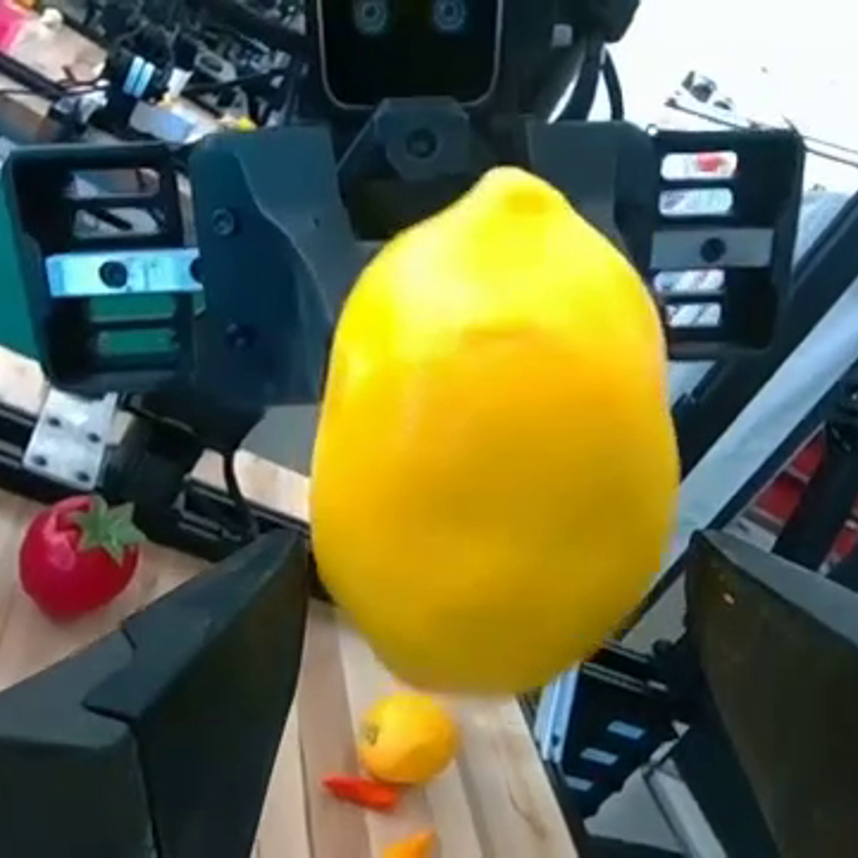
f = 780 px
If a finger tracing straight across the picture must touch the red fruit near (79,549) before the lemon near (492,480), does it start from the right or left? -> left
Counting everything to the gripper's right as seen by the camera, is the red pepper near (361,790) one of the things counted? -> no
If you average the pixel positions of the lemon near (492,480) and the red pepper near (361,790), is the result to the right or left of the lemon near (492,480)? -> left
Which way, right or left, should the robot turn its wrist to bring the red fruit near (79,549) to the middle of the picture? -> left
